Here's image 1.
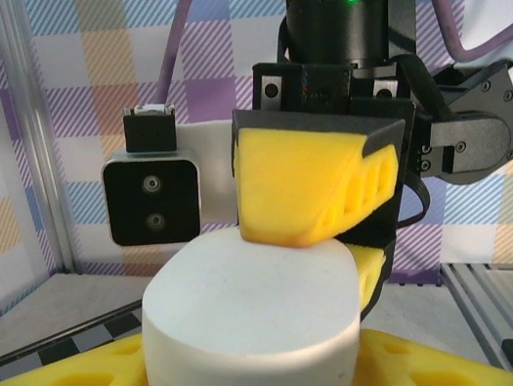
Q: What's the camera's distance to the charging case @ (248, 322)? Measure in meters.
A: Maybe 0.062 meters.
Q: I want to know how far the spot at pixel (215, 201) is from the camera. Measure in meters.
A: It's 0.184 meters away.
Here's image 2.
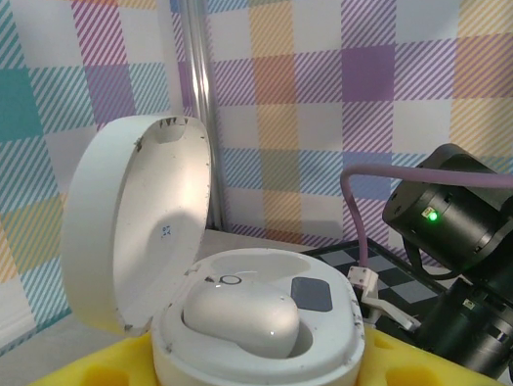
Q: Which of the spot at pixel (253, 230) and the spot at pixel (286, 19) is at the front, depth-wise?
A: The spot at pixel (286, 19) is in front.
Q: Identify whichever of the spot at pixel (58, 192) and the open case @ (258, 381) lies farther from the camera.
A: Looks like the spot at pixel (58, 192).
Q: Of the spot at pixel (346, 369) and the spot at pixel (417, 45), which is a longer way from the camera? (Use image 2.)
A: That's the spot at pixel (417, 45).
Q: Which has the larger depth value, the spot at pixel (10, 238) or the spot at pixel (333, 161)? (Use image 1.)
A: Farther: the spot at pixel (10, 238)
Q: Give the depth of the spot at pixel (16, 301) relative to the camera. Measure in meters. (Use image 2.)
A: 0.514 meters, roughly.
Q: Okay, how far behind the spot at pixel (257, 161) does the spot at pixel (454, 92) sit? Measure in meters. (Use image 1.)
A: Estimated 0.136 meters.
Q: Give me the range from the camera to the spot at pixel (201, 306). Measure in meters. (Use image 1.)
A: Close to 0.066 meters.
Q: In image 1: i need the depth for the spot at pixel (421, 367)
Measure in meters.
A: Close to 0.069 meters.
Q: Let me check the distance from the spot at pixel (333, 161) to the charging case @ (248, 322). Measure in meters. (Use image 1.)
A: My estimate is 0.044 meters.
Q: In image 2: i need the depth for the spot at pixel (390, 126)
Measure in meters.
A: 0.655 meters.
